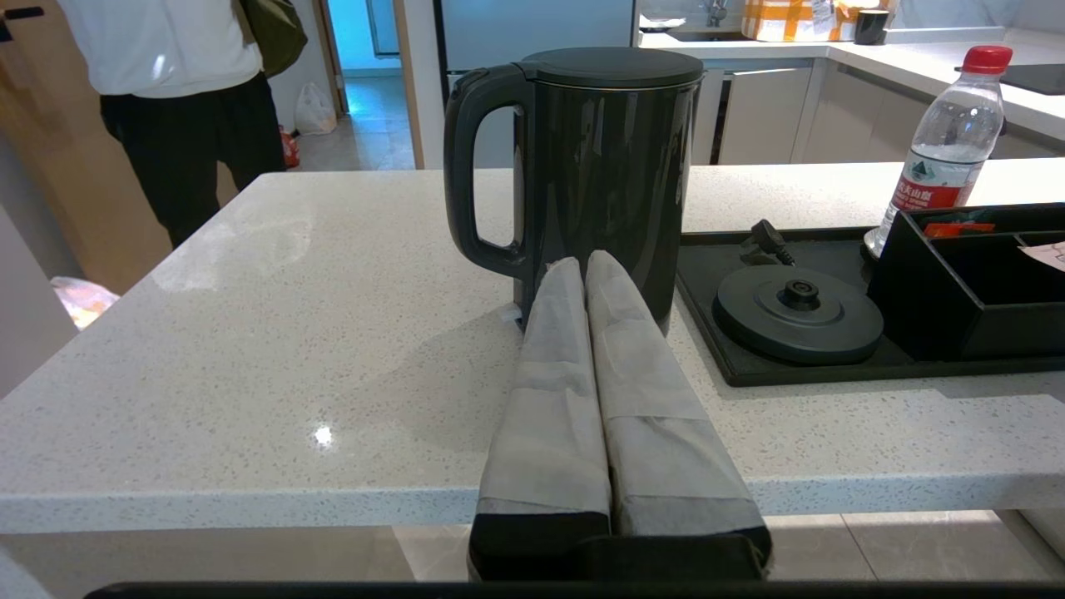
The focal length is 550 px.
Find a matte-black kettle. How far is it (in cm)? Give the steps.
Position in the image: (603, 175)
Opposite edges: (443, 185), (686, 185)
Size in pixels = 686 - 443 = 243 px
Physical size ≈ 17.2 cm
Depth = focal length × physical size / size in pixels = 550 × 17.2 / 243 = 38.9 cm
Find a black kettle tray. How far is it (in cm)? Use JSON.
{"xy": [750, 367], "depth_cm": 45.3}
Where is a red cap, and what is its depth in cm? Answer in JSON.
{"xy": [987, 60], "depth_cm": 47.4}
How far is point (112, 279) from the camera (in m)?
2.008
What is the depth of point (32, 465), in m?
0.386
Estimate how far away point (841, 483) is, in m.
0.363
